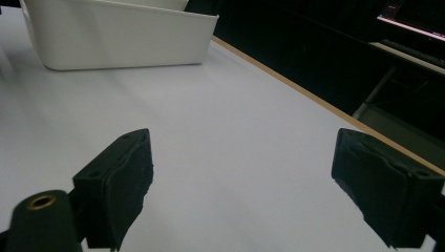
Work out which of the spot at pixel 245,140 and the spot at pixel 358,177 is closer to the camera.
spot at pixel 358,177
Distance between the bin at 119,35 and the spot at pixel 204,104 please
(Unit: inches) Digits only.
5.9
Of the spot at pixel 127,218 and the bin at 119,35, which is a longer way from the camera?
bin at 119,35
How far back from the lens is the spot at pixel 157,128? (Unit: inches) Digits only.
10.5
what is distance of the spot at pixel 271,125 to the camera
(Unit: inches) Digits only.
13.7
